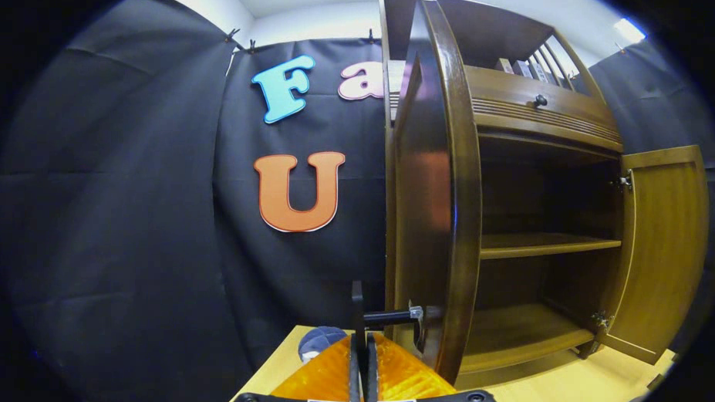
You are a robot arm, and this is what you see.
Point [216, 378] sits 529 mm from the camera.
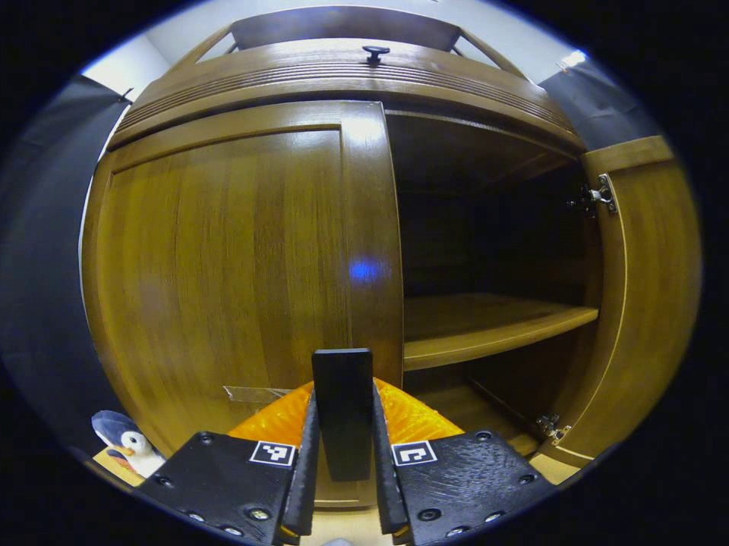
Point [471, 229] sits 504 mm from the camera.
